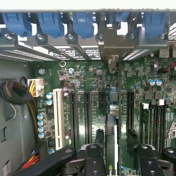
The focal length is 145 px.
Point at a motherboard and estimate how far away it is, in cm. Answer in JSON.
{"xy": [83, 73], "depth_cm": 20.6}
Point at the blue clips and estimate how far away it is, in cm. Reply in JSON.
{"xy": [50, 23], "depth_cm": 8.1}
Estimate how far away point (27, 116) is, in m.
0.196
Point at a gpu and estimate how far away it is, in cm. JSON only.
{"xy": [111, 132], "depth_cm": 13.3}
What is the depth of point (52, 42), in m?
0.098
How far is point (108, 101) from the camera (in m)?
0.210
